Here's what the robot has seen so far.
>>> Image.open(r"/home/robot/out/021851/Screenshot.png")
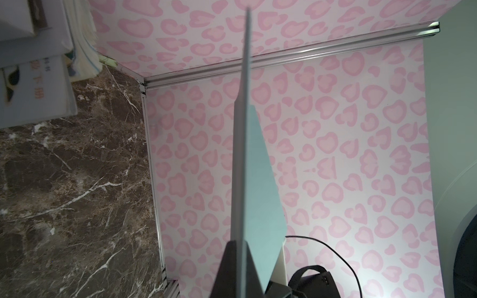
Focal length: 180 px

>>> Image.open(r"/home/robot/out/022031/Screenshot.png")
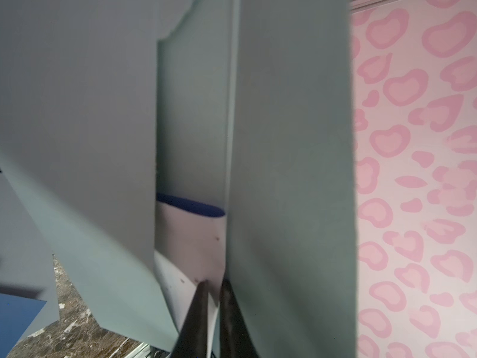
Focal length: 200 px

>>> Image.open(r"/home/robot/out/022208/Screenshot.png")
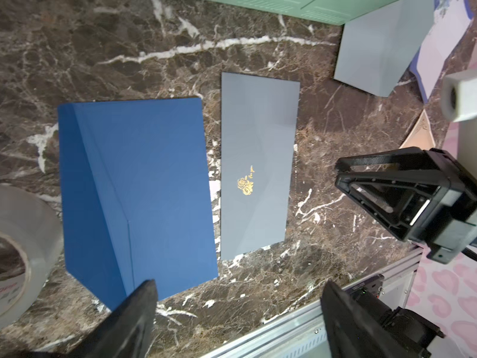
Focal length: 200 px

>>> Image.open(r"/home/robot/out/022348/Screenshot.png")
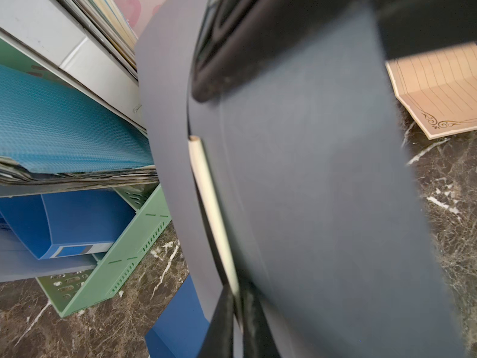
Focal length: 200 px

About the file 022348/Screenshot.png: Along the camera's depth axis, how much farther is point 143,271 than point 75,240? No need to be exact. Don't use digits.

twelve centimetres

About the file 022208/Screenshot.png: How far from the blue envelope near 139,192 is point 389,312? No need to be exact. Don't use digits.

fifty-four centimetres

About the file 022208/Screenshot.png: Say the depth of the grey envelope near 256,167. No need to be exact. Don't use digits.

twenty-six centimetres

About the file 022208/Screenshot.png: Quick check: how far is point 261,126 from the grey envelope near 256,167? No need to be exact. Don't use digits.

five centimetres

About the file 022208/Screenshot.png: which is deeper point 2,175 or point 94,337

point 2,175

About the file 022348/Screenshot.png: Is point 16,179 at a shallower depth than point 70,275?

yes

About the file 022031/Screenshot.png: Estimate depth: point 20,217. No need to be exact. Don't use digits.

twenty-three centimetres

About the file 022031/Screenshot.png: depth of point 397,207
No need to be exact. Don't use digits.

fifty-two centimetres

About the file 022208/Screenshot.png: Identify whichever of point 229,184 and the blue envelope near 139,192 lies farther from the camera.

point 229,184

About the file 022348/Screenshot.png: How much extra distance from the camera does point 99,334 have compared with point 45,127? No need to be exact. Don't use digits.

sixteen centimetres

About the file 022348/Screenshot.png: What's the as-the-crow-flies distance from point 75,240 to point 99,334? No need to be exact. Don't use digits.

twenty-three centimetres

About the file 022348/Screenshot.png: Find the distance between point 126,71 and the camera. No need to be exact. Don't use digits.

twenty-four centimetres

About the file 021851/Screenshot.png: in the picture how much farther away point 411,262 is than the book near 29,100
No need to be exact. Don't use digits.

forty-nine centimetres

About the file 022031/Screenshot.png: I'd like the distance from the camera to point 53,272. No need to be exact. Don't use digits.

twenty-six centimetres

